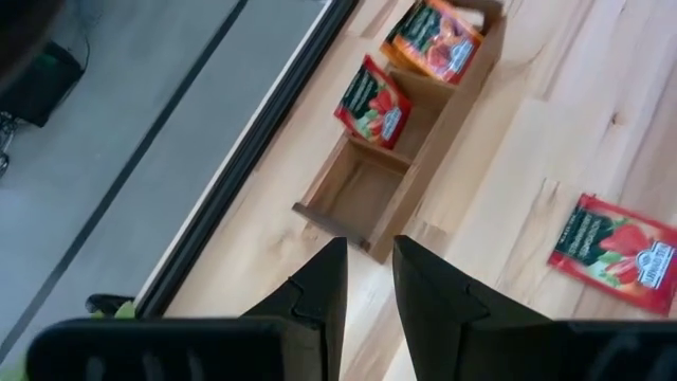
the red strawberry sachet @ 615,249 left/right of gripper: right
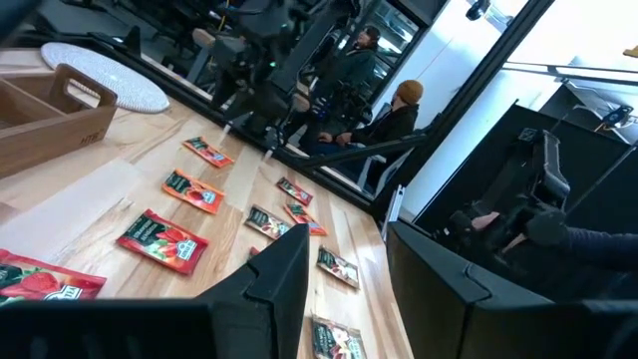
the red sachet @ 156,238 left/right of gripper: left
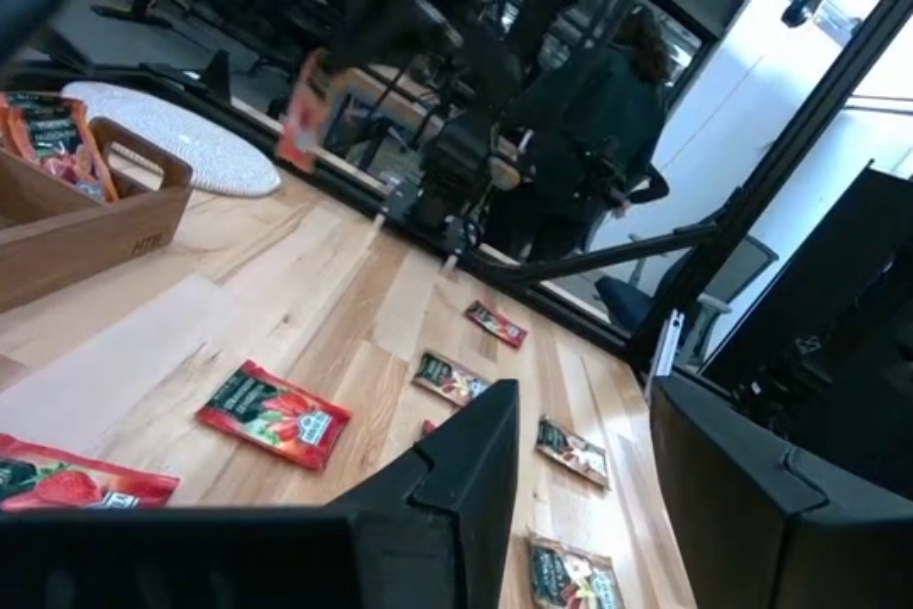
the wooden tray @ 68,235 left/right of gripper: left
